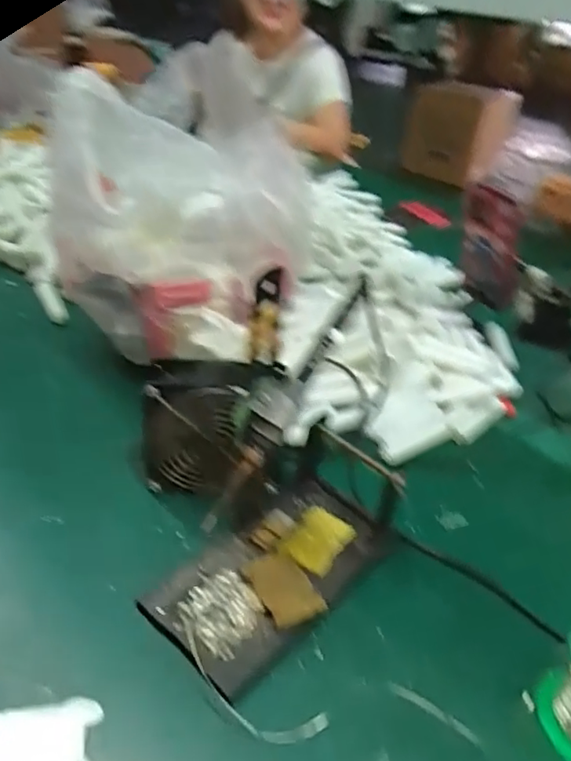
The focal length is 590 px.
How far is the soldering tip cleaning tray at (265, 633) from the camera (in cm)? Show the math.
Endpoints: (185, 658), (347, 500)
Physical size ≈ 17.7 cm
Size in pixels = sqrt((347 - 185)^2 + (658 - 500)^2) = 226 px
Depth = focal length * physical size / size in pixels = 590 * 17.7 / 226 = 46.2 cm
